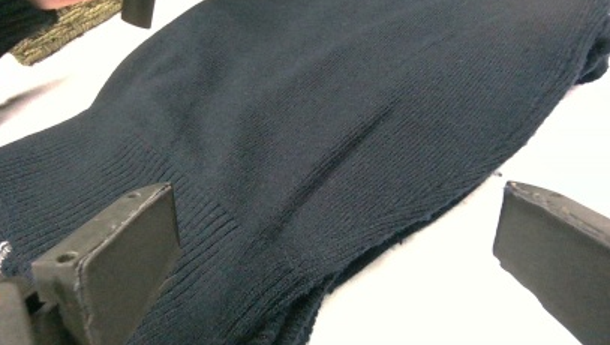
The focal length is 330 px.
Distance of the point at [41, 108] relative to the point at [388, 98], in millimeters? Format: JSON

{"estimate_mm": 279}

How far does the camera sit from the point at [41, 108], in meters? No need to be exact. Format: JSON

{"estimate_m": 0.26}

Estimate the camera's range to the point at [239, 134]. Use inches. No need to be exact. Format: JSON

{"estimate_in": 7}

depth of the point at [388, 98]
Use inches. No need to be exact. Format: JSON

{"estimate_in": 6}

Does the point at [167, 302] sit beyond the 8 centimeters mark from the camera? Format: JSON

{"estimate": true}

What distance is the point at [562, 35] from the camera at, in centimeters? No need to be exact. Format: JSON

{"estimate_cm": 17}

